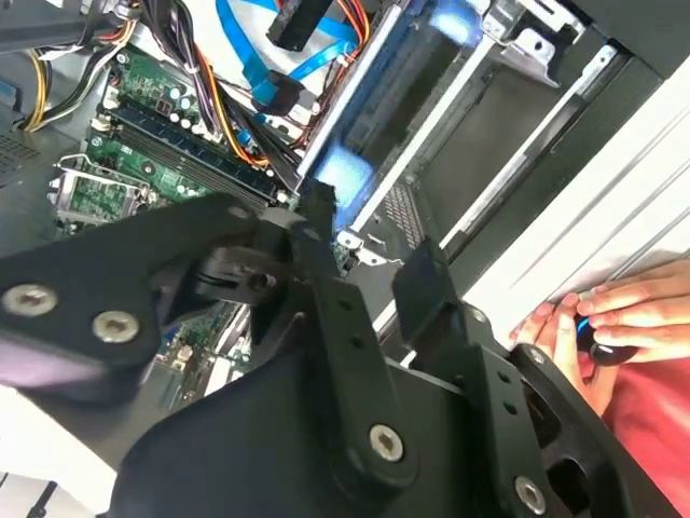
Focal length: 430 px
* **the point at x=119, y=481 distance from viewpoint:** 5 cm.
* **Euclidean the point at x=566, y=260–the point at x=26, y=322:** 45 cm.
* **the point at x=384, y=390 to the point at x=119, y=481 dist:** 4 cm.
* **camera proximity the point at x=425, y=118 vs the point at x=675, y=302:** The point at x=425, y=118.
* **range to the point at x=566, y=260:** 42 cm.
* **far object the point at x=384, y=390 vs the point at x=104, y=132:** The point at x=104, y=132.
